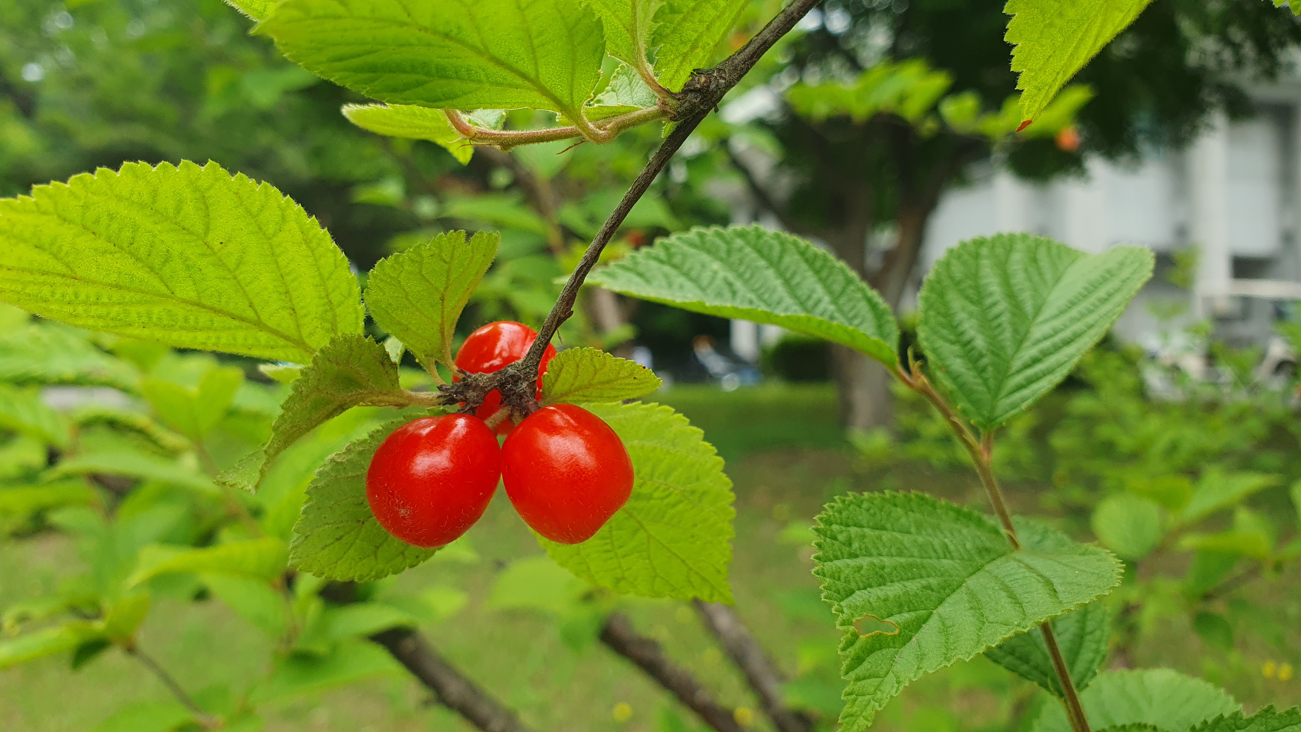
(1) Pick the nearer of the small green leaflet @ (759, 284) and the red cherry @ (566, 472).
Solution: The red cherry
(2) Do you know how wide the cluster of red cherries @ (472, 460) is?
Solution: Approx. 24 millimetres
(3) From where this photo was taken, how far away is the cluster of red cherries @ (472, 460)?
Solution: Approx. 87 millimetres
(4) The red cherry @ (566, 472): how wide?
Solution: Approx. 12 millimetres
